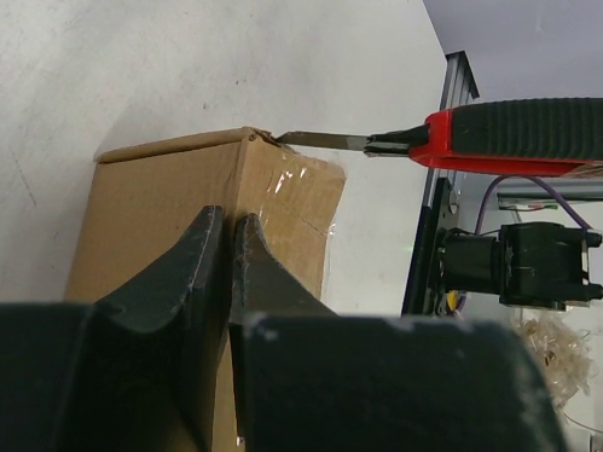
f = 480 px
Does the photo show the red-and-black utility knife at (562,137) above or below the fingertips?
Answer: above
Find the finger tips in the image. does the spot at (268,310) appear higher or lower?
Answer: lower
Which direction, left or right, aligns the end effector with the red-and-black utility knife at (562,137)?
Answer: right
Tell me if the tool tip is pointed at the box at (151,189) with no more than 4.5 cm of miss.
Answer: yes
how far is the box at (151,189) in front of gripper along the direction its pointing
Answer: around 2.2 cm
